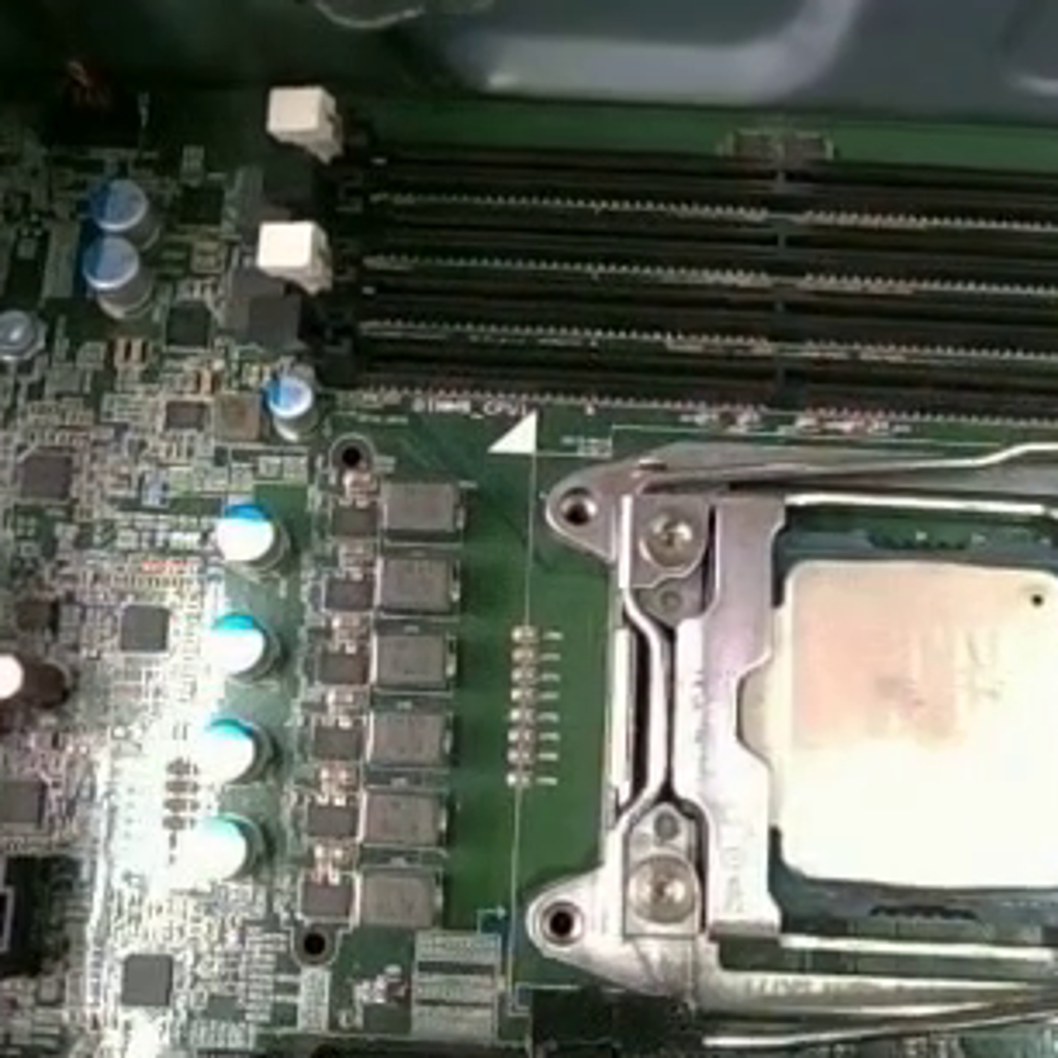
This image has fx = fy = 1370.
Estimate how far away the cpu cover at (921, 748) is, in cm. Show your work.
True size: about 7.7 cm
Opposite edges: (921, 454), (921, 1032)
Size in pixels = 1032 - 454 = 578 px
Depth = focal length * true size / size in pixels = 1370 * 7.7 / 578 = 18.3 cm
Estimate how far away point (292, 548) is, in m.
0.190
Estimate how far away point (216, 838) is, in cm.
17.3
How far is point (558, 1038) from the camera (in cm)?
17.0
